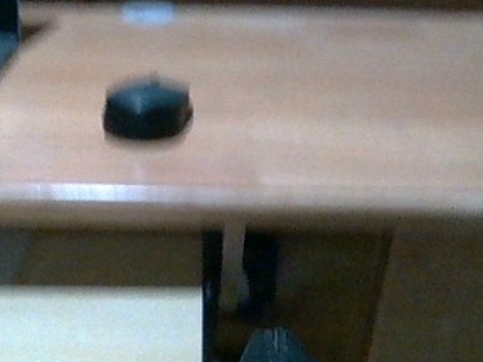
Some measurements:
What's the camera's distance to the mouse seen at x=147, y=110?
about 47 cm

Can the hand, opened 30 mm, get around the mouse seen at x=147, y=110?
no

